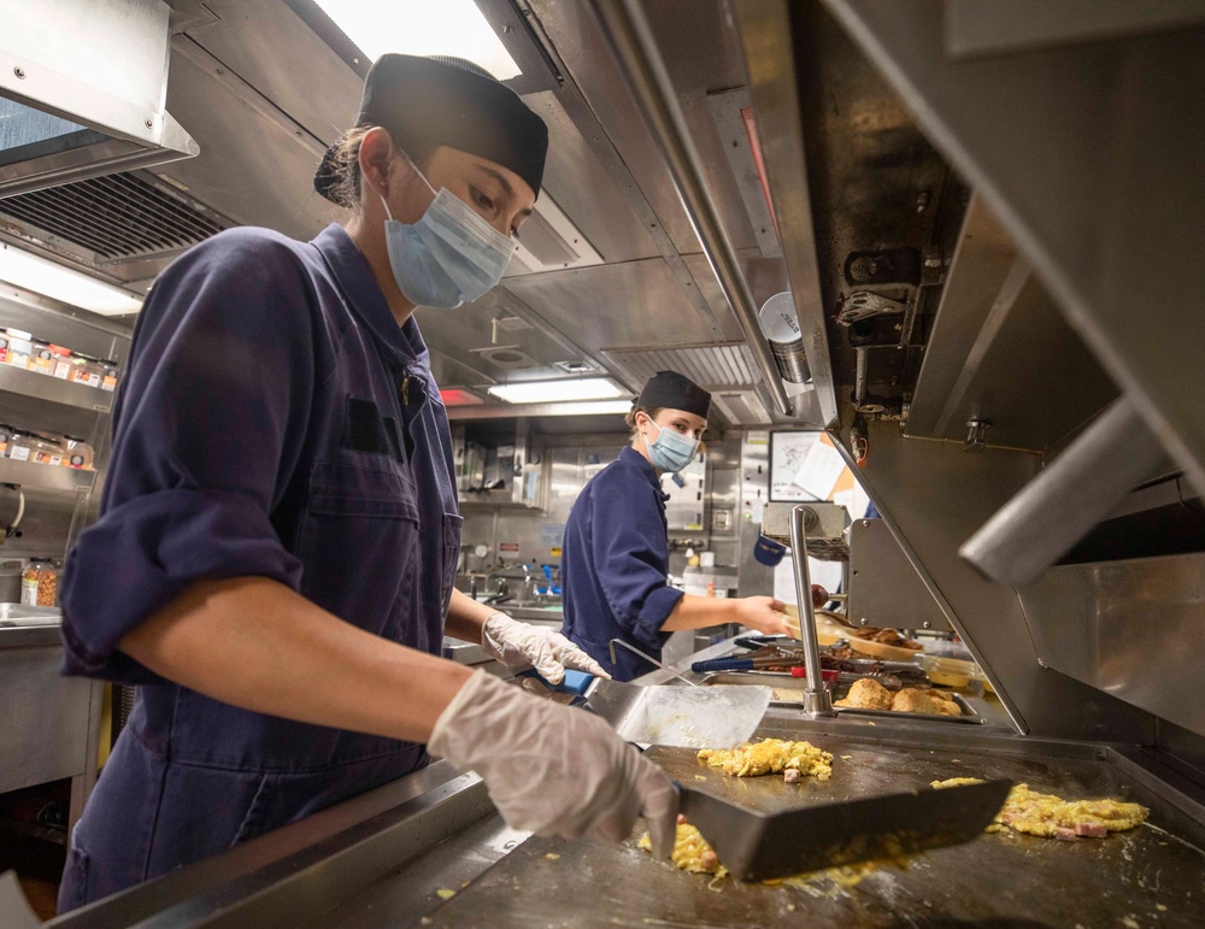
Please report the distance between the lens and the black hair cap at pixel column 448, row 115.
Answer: about 78.9 centimeters
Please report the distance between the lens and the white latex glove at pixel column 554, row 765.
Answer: about 51.8 centimeters
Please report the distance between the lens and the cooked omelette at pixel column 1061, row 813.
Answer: about 76.1 centimeters
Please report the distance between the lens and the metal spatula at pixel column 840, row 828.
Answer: about 52.8 centimeters
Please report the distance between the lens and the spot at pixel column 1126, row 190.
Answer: about 34.2 centimeters
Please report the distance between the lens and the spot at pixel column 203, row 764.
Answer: about 60.3 centimeters
